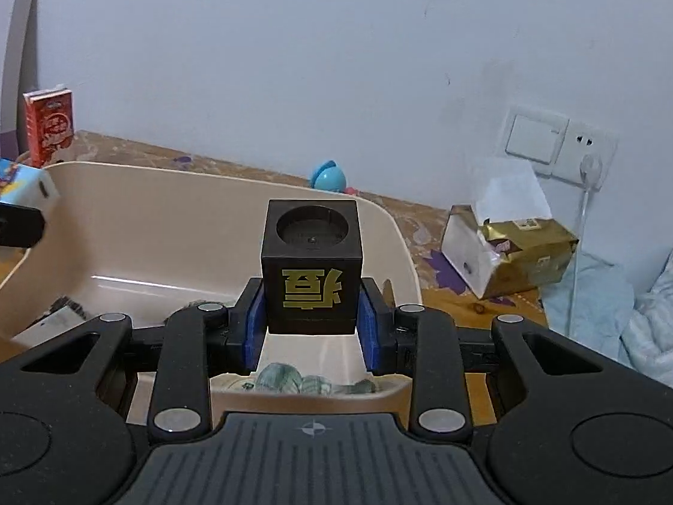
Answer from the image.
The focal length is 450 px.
- Which is it in the photo: is the gold packet to the left or to the right of the black cube located at x=313, y=265?
- Right
- which direction does the black cube located at x=313, y=265 need to be dragged to reach the wall socket, right or left?
- Right
- to bring the wall socket to the black cube located at x=313, y=265, closer to camera or farther from camera?
- Closer
- Which way in the image, up or down, should the robot move the wall socket to put it at the gold packet?
- Down
- Is the black cube located at x=313, y=265 too wide to fit in a gripper that opens to 2in?
- No
- Direction in the image for moving the black cube located at x=313, y=265 to the wall socket? Answer up or down.
- Up
- The gold packet is the goal; which way does the black cube located at x=313, y=265 move relative to the camera: farther or closer?
- Farther
